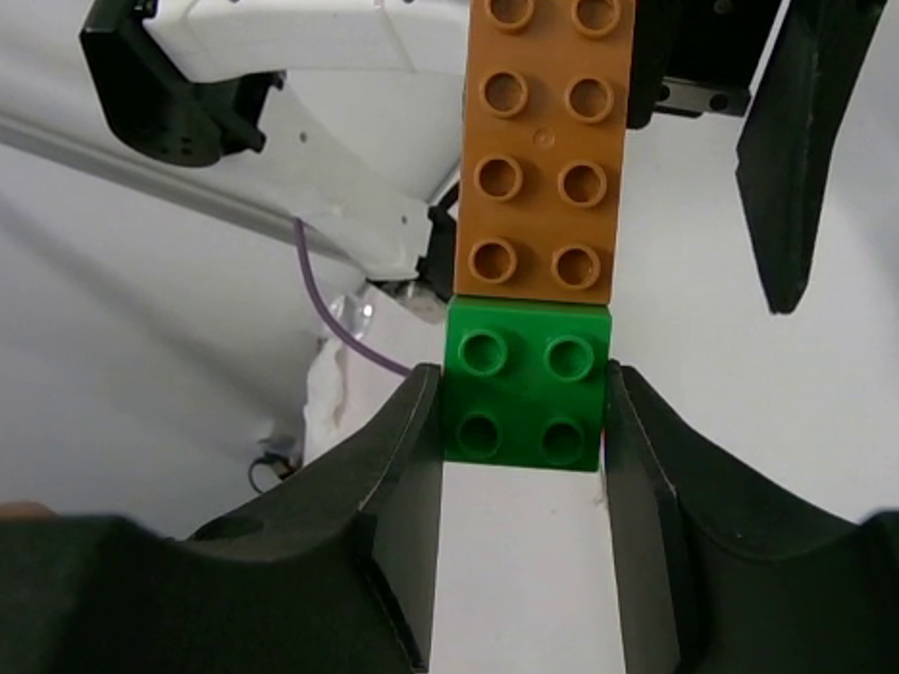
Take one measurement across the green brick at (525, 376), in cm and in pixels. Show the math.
Physical size ~ 3.1 cm
Endpoints: (519, 467), (530, 304)
Apparent size = sqrt((530 - 519)**2 + (467 - 304)**2) = 163 px
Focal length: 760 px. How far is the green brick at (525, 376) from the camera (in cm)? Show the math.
Distance = focal length * physical size / apparent size = 760 * 3.1 / 163 = 14.5 cm
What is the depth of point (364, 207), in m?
0.57
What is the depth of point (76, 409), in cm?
138.3
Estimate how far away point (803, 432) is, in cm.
44.2
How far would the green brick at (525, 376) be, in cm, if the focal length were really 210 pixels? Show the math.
Distance = focal length * physical size / apparent size = 210 * 3.1 / 163 = 4.0 cm
